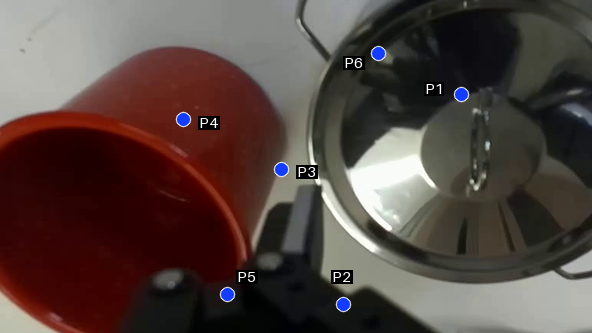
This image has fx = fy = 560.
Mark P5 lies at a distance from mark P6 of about 7.4 centimeters.
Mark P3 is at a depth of 25.6 centimeters.
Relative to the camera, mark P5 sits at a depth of 11.8 centimeters.
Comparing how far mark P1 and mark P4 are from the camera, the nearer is mark P1.
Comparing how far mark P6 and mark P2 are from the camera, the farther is mark P6.
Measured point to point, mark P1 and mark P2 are 8.0 centimeters apart.
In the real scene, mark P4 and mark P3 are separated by 8.1 centimeters, point to point.
